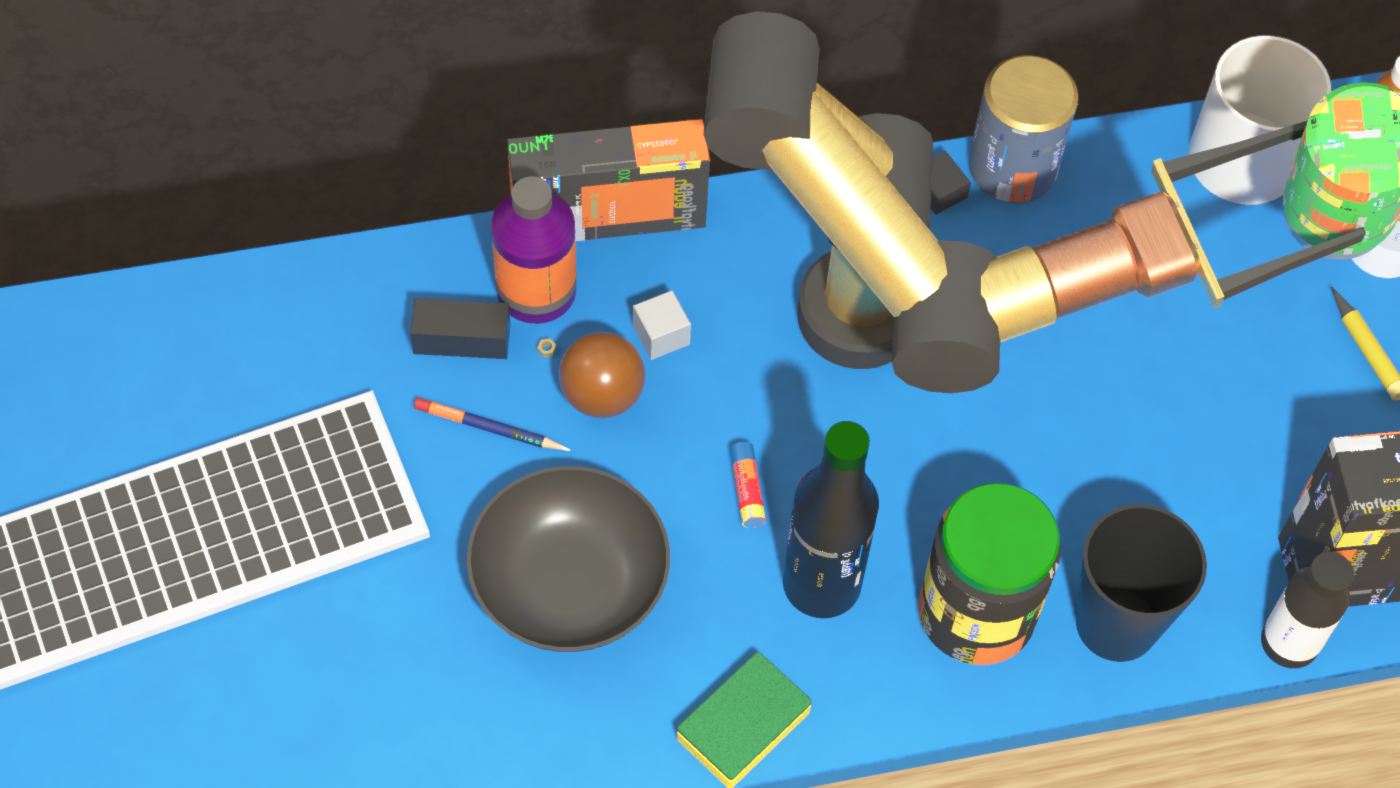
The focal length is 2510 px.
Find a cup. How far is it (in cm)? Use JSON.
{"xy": [1137, 578], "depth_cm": 187.8}
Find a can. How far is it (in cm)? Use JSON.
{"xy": [1022, 128], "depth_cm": 196.8}
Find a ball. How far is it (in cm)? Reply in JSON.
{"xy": [602, 375], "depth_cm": 190.2}
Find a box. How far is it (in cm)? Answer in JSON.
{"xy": [622, 176], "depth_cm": 195.8}
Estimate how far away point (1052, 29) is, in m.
2.569
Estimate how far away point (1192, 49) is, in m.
2.655
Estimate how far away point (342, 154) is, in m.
2.506
